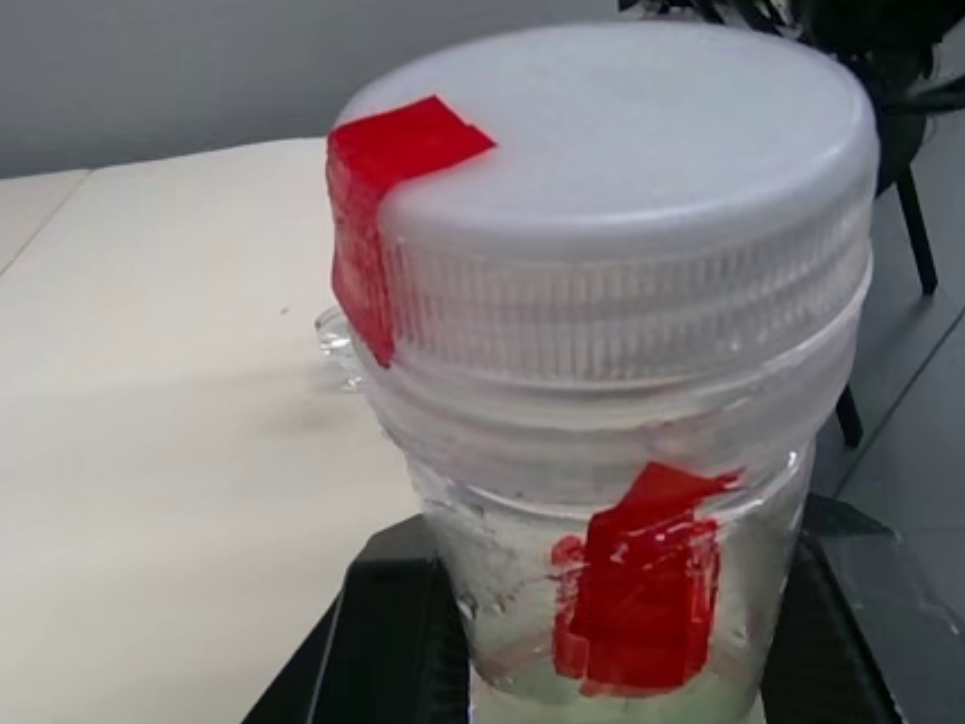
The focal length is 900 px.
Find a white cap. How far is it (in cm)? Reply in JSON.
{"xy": [642, 125], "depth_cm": 6.1}
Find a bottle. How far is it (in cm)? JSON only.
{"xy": [667, 349], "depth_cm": 5.5}
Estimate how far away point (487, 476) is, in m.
0.062
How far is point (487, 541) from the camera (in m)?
0.068
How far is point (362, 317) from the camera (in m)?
0.061
